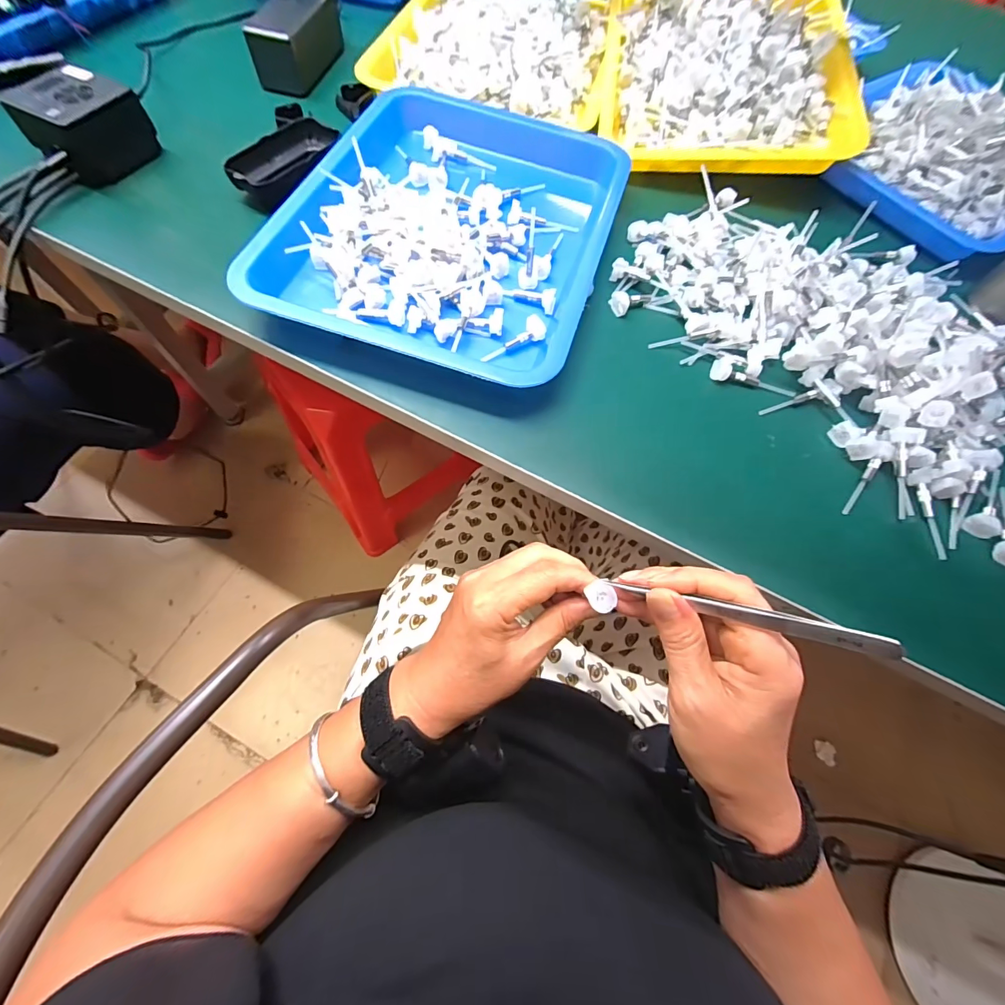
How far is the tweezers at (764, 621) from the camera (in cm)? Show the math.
Edge pixels: (584, 593), (901, 645)
Actual size parallel to the image plane ≈ 15.6 cm
Apparent size = √((901 − 584)² + (645 − 593)²) = 321 px
Focal length ≈ 420 px
Depth = focal length × actual size ÷ apparent size = 420 × 15.6 ÷ 321 = 20.4 cm
